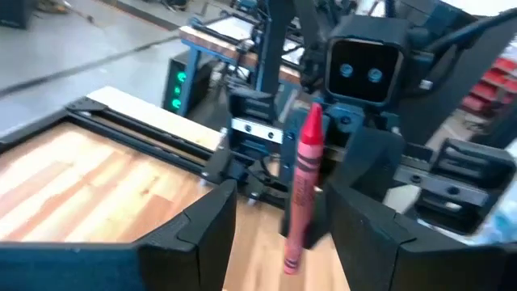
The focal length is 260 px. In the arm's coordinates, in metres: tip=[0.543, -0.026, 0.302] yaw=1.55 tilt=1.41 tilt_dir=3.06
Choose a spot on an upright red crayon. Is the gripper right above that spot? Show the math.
Upright red crayon: pixel (300, 190)
Where the gripper would land: (284, 193)
Offset right in the picture ≈ 0.004 m
Offset up in the picture ≈ -0.003 m
Picture right, in the arm's axes = (cos(yaw), sin(yaw)) = (cos(1.55), sin(1.55)) = (0.021, 1.000)
Picture up, in the arm's axes = (-sin(yaw), cos(yaw)) = (-1.000, 0.021)
Move = offset right × picture right + offset up × picture up = 0.004 × (0.021, 1.000) + (-0.003) × (-1.000, 0.021) = (0.003, 0.004) m
New position = tip + move = (0.543, -0.026) + (0.003, 0.004) = (0.546, -0.022) m
Distance to move = √(0.003² + 0.004²) = 0.005 m
Lined up (within 0.02 m)? 0.005 < 0.02, so yes
